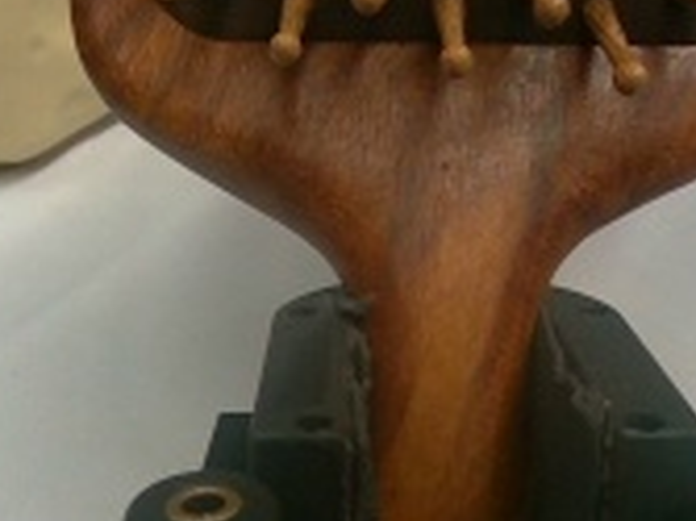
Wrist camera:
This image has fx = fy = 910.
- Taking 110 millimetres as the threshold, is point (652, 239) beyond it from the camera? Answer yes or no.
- Yes.
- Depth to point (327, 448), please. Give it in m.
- 0.071 metres.
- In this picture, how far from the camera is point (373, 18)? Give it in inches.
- 3.6 inches.
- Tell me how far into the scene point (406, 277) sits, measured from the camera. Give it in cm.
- 8.8 centimetres.
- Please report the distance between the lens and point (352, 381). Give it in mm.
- 81 millimetres.
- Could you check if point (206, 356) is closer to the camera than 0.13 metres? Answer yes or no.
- No.
